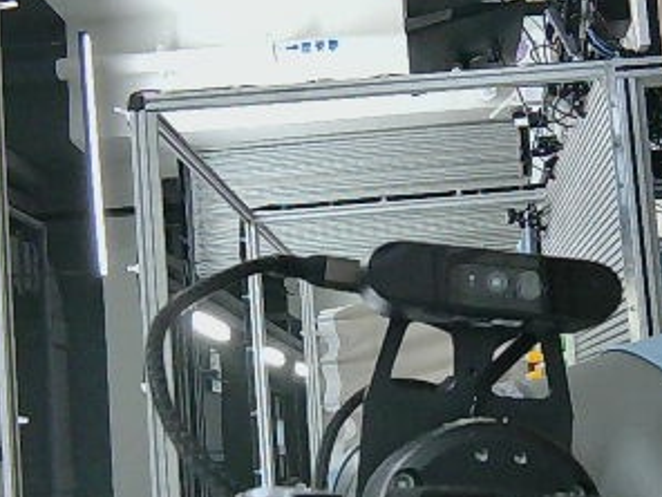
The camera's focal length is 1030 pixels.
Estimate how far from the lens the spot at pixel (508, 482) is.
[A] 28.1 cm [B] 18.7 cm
A

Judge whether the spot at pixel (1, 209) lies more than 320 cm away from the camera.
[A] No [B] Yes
A

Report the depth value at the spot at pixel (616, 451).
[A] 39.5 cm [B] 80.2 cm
A

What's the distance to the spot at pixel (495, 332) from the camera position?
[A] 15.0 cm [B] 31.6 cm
B

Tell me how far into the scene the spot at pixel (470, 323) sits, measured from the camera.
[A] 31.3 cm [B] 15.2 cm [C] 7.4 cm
A

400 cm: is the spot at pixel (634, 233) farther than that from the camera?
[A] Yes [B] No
B

